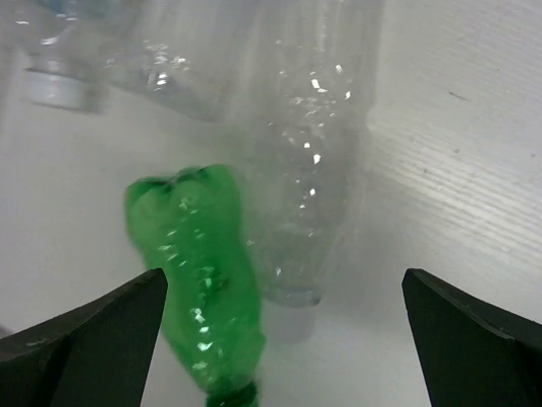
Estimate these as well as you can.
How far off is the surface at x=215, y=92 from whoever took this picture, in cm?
25.1 cm
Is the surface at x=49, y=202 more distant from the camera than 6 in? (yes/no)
yes
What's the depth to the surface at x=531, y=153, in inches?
8.4 in
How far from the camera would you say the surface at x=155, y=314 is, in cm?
14.0 cm
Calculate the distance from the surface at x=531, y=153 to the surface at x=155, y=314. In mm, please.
209 mm
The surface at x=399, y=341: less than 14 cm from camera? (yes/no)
no
